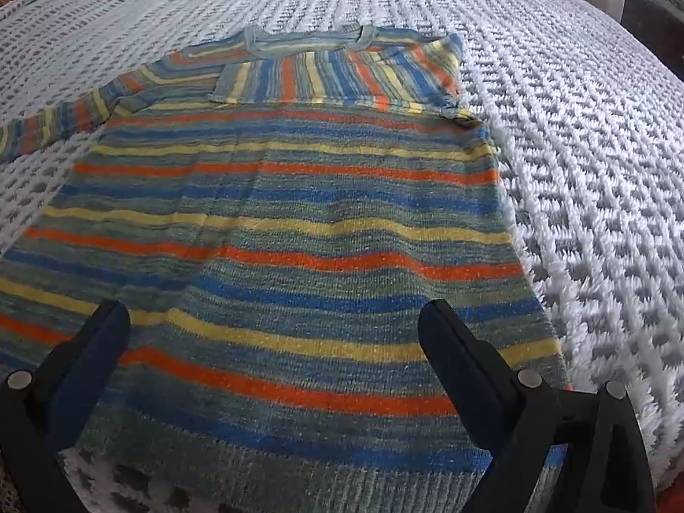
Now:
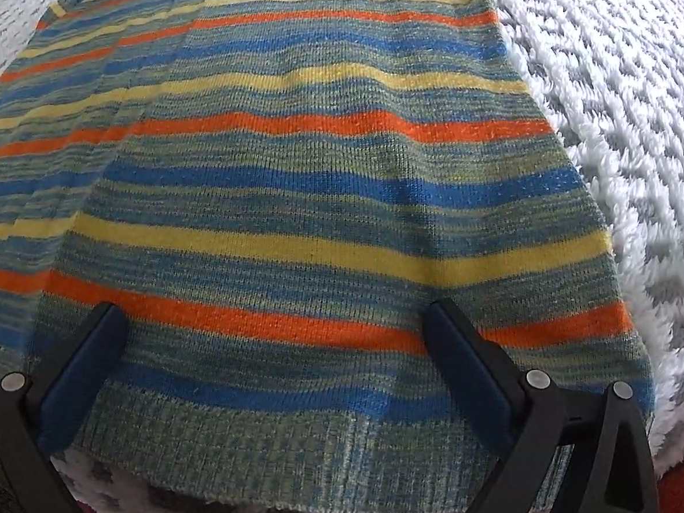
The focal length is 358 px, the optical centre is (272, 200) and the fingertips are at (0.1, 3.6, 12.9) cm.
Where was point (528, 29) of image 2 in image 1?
[522, 180]
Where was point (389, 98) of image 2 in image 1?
[407, 246]
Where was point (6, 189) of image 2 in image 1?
[94, 274]
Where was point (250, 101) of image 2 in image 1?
[307, 244]
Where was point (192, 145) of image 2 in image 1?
[264, 273]
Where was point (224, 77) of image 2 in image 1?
[288, 222]
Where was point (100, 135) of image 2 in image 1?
[186, 251]
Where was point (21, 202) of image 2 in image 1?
[111, 290]
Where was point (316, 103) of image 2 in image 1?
[354, 247]
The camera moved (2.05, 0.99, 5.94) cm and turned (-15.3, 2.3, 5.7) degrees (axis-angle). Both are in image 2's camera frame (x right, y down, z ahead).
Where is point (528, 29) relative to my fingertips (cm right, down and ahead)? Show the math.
Same point in image 1: (522, 180)
Lens distortion: too large to triangulate
Depth by eye: about 15.7 cm
Right of the camera: about 15.6 cm
Down from the camera: about -10.4 cm
From the fingertips = (right, down, depth) - fingertips = (15.6, -10.4, 15.7) - (0.1, 3.6, 12.9) = (15.5, -14.0, 2.8) cm
Between the fingers? no
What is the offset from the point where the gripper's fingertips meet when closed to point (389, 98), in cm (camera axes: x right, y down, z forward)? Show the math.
Same point in image 1: (407, 246)
Lens distortion: too large to triangulate
Depth by eye: about 13.5 cm
Right of the camera: about 4.7 cm
Down from the camera: about -4.1 cm
From the fingertips = (right, down, depth) - fingertips = (4.7, -4.1, 13.5) - (0.1, 3.6, 12.9) = (4.6, -7.7, 0.6) cm
Between the fingers? no
